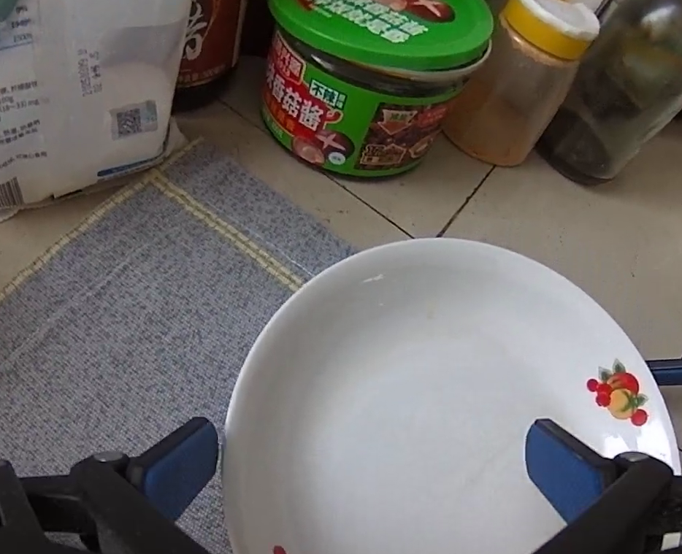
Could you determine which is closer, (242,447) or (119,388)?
(242,447)

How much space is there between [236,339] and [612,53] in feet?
0.763

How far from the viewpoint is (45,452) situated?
163 millimetres

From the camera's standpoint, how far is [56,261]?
0.657ft

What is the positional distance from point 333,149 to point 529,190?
0.119m

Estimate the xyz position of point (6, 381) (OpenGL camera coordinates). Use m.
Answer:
(-0.125, -0.037, -0.172)

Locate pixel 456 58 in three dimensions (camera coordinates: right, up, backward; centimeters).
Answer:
(4.5, 8.8, -20.2)

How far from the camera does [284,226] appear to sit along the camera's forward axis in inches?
9.23

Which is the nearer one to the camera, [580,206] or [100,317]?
[100,317]

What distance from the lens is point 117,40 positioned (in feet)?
0.575

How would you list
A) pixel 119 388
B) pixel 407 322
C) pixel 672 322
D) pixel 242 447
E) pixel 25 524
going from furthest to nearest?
pixel 672 322
pixel 407 322
pixel 119 388
pixel 242 447
pixel 25 524

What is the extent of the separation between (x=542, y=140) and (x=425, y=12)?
0.126 meters

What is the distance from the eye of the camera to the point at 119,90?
0.616ft

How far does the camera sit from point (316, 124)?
0.235 metres

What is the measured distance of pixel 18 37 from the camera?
0.152 meters

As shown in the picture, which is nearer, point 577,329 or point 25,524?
point 25,524

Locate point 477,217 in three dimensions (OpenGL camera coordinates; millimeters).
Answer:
(69, 31, -270)

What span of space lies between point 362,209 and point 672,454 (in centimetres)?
17.7

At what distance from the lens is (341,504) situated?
0.177m

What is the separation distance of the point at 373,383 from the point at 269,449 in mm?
50

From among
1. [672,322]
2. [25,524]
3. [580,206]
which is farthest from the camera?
[580,206]

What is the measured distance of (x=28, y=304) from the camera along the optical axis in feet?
0.619

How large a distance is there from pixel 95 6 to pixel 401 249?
0.144 m
